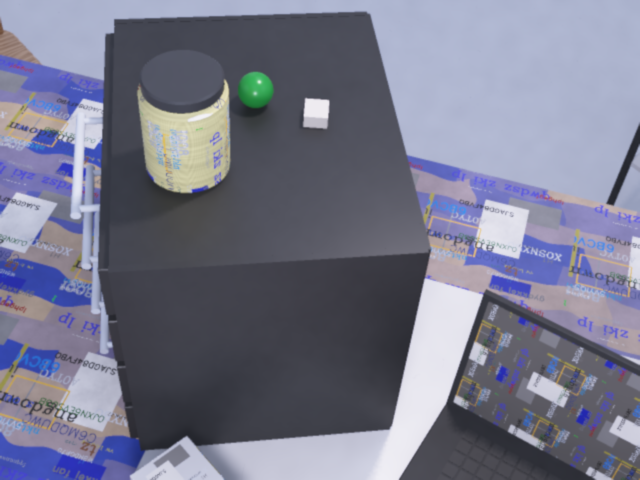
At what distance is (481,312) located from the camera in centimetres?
111.9

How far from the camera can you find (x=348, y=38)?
1.173 metres

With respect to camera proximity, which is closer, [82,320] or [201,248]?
[201,248]

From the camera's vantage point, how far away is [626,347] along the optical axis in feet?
4.366

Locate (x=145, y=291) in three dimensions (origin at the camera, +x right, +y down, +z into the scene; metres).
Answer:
(-0.173, 0.051, 0.947)

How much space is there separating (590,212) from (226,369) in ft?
2.306

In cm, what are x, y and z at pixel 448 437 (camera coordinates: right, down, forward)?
(16.2, 25.0, 120.8)

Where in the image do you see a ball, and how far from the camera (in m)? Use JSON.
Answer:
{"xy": [255, 90], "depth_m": 1.052}

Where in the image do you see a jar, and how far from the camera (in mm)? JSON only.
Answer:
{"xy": [185, 120], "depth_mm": 909}

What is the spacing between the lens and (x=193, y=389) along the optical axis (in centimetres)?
109.4

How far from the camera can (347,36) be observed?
117.6 centimetres

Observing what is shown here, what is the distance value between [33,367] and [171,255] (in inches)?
16.74

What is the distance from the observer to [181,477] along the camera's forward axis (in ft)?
3.566

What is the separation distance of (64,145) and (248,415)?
61.4 cm

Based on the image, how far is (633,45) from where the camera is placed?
3.076m

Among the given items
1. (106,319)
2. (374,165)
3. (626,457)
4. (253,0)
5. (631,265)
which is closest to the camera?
(374,165)

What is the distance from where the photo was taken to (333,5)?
312.9 centimetres

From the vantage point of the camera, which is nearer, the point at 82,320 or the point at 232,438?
the point at 232,438

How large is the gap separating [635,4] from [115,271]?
108.42 inches
